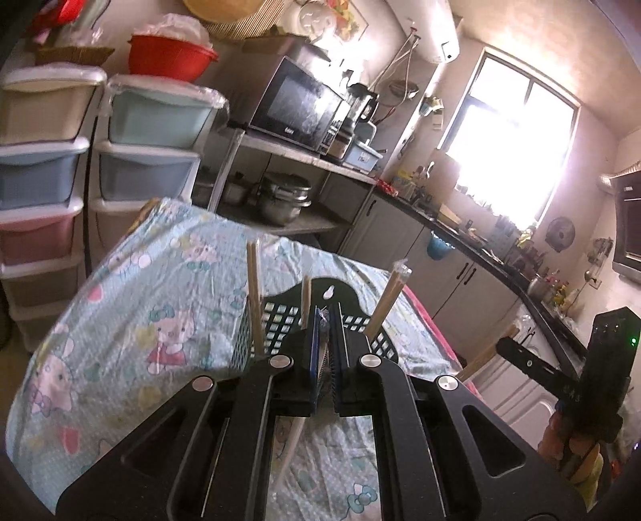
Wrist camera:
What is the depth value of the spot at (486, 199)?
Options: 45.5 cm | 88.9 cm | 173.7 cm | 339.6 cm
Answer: 173.7 cm
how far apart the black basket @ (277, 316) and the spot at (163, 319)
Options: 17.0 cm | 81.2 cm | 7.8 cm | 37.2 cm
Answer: 17.0 cm
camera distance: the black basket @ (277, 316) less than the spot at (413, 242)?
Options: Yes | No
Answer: Yes
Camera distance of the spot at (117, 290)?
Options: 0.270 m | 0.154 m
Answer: 0.270 m
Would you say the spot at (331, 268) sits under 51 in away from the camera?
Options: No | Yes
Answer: Yes
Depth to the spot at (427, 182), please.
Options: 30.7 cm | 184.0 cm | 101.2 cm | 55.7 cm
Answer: 184.0 cm
